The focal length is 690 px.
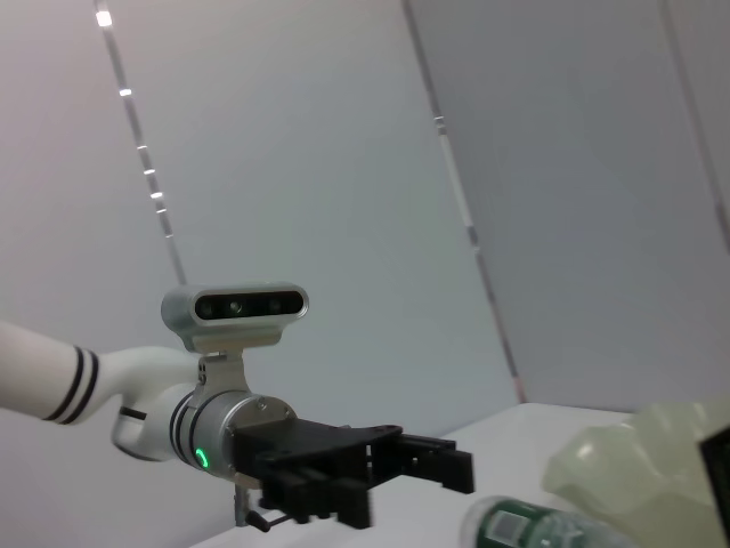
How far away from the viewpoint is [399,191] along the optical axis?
3.167 ft

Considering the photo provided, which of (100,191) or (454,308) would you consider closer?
(100,191)

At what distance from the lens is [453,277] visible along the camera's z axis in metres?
0.984

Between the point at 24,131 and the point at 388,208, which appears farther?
the point at 388,208

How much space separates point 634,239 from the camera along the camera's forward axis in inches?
28.62

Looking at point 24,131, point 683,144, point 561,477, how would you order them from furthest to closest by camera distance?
point 24,131, point 683,144, point 561,477

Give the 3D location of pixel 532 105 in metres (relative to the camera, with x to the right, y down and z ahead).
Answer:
(0.185, -0.197, 0.807)

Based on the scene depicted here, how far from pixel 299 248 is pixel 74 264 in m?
0.271

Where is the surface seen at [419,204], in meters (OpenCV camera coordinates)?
(0.066, -0.100, 0.974)

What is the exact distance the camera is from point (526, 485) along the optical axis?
2.245ft

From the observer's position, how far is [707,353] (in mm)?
686

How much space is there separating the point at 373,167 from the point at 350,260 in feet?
0.443

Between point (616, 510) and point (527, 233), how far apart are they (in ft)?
1.442

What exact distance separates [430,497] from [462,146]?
47.1 centimetres

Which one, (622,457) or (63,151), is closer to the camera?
(622,457)

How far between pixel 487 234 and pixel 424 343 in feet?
0.573

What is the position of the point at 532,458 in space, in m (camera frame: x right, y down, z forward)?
(0.174, 0.199, 0.757)

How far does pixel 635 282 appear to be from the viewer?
2.438 ft

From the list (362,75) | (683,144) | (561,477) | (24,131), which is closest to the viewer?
(561,477)

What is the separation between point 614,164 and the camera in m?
0.722

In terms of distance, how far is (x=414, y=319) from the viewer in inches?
37.83

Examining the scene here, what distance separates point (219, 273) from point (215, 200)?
0.306 feet

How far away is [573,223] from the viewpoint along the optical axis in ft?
2.632
